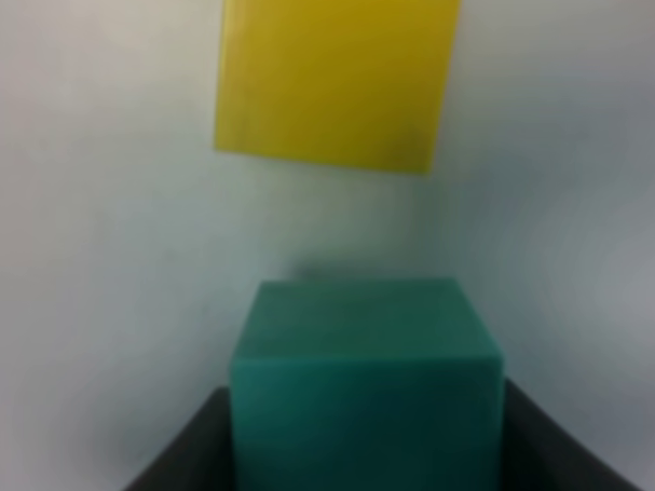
Which is closer to where the photo was taken from, the teal-green cube located at (365, 368) or point (581, 141)? Answer: The teal-green cube located at (365, 368)
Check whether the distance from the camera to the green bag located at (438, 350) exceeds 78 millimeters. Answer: Green bag not found
